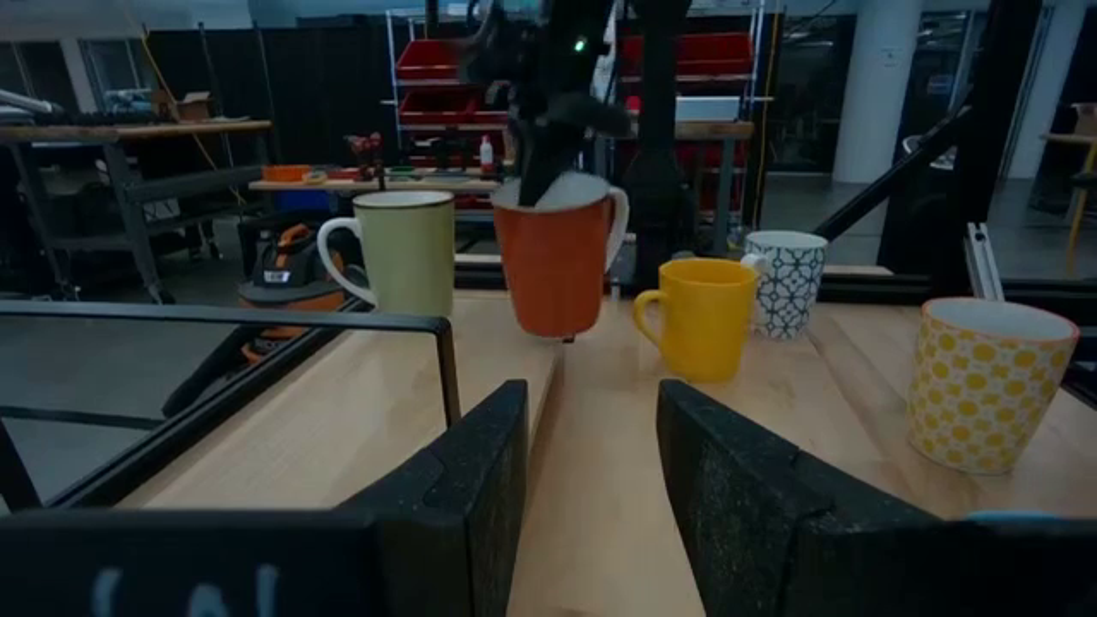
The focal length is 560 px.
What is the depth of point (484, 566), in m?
0.065
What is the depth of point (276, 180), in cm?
277.0
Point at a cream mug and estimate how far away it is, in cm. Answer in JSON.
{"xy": [407, 252], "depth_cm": 50.9}
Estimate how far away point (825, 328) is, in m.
0.638
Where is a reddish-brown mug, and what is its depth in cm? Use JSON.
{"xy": [552, 259], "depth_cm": 42.8}
